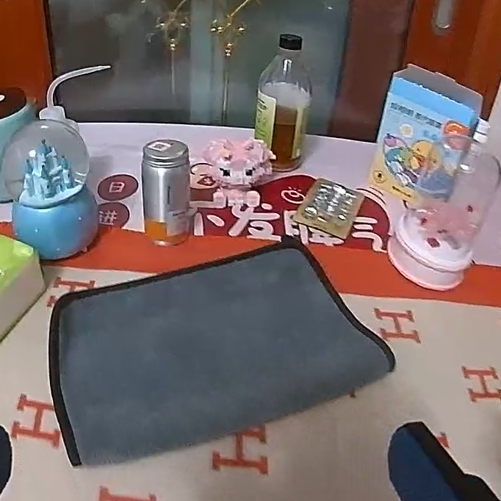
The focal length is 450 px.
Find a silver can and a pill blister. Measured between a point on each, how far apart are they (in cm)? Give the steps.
Silver can: pixel (165, 205), depth ≈ 48.0 cm
Pill blister: pixel (327, 208), depth ≈ 56.7 cm
Difference across the image ≈ 20.5 cm
Depth difference = 56.7 − 48.0 = 8.7 cm
Distance = √(difference across the image² + depth difference²) = √(20.5² + 8.7²) = 22.3 cm
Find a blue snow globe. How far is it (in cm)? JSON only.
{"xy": [51, 197], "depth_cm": 45.9}
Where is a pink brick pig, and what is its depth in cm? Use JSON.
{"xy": [235, 161], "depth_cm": 53.2}
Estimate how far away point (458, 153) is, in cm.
40.4
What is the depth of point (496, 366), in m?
0.41
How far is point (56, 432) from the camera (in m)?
0.36
